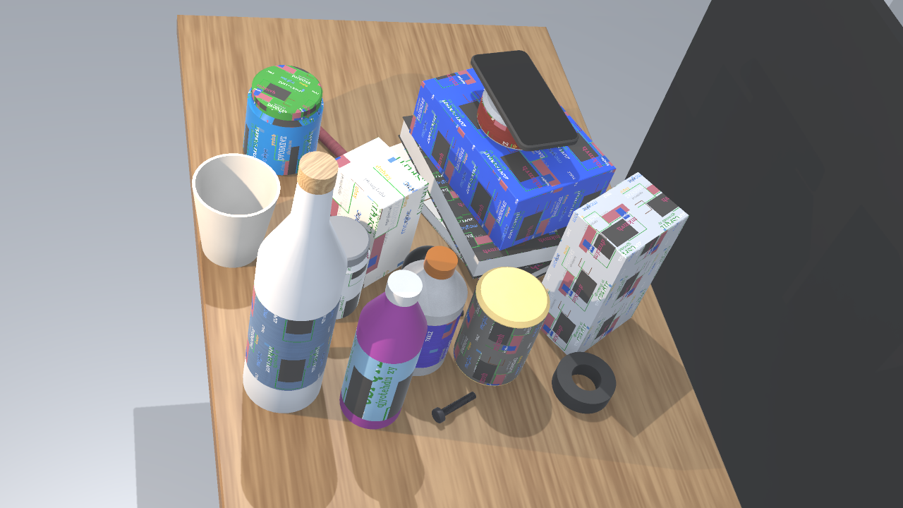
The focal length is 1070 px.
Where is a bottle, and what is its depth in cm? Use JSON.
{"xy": [296, 295], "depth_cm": 88.4}
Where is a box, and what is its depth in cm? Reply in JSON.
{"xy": [501, 173], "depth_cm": 111.1}
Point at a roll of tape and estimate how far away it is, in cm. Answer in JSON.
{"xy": [578, 394], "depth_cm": 108.7}
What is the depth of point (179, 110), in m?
2.41
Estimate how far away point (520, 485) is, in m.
1.03
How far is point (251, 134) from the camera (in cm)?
118.2
